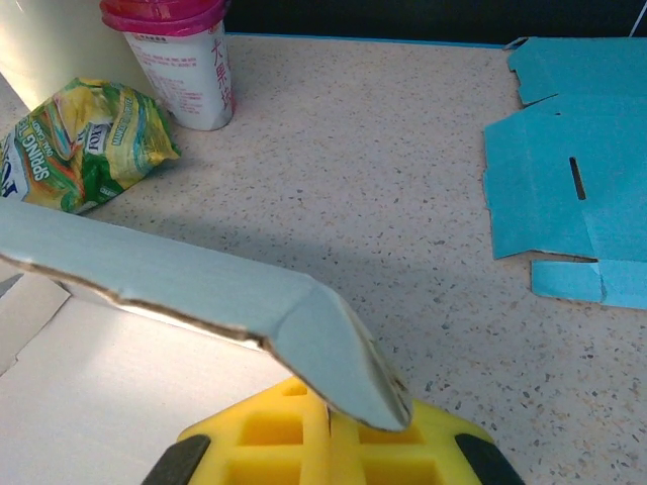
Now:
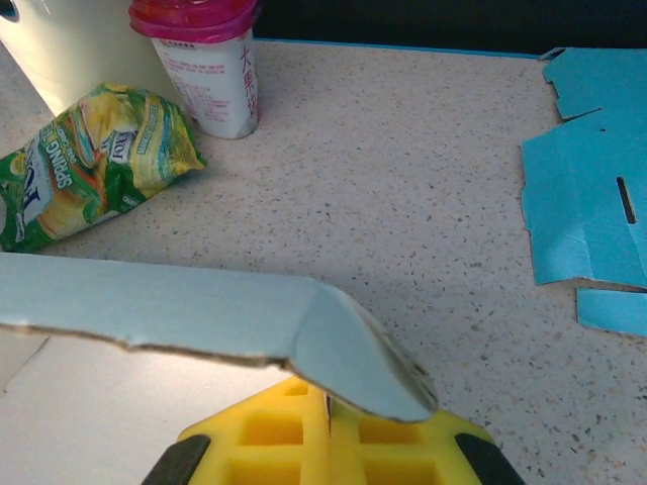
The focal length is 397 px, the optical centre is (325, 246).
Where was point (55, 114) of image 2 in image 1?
[30, 109]
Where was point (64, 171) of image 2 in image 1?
[41, 164]
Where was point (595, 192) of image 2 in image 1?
[550, 171]
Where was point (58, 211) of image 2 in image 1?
[36, 203]
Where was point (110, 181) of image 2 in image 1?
[87, 172]
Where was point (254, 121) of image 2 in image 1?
[228, 113]
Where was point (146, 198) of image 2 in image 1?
[123, 189]
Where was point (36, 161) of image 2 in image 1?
[13, 155]
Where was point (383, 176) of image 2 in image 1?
[353, 162]
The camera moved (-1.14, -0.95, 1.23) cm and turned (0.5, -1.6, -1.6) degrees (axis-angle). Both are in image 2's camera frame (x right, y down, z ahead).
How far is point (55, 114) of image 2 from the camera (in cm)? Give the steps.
In image 1: (30, 109)
Lens distortion: small
Without the rotation = (30, 109) rotated by (-0.5, 1.6, 1.6) degrees = (51, 108)
Parallax in y = 108 - 114 = -6 px, too small to triangulate
Estimated depth ≈ 37.9 cm
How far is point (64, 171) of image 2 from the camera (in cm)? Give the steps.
In image 1: (41, 164)
Lens distortion: small
Without the rotation = (41, 164) rotated by (-0.5, 1.6, 1.6) degrees = (60, 162)
Parallax in y = 162 - 171 = -9 px, too small to triangulate
Estimated depth ≈ 28.5 cm
